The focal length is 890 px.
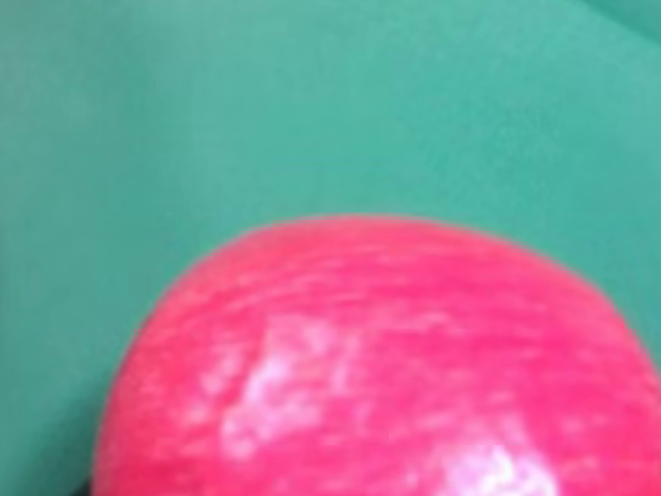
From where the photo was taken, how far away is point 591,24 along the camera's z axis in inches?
5.99

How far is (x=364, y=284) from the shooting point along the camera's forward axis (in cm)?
9.2

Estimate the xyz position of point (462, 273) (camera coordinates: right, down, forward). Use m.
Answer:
(0.014, 0.003, 0.095)

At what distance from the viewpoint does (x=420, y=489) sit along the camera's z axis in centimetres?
8.1

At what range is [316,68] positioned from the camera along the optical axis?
6.17 inches

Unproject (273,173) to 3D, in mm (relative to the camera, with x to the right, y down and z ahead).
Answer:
(-10, -13, 155)

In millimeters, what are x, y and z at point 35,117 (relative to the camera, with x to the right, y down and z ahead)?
(-51, -23, 161)

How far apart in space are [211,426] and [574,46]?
99 millimetres

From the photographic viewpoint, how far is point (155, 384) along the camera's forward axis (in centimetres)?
9.2

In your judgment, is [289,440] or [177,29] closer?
[289,440]

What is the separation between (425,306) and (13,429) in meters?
0.092

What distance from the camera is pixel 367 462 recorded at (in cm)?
8.2

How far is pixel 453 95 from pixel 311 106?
2.4cm

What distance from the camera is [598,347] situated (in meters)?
0.096

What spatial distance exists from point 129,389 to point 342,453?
2.6cm

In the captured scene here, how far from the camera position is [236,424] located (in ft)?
0.279

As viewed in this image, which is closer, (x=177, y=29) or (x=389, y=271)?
(x=389, y=271)

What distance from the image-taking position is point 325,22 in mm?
158

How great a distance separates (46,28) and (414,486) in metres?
0.117

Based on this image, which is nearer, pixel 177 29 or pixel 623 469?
pixel 623 469

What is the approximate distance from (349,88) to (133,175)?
0.040m
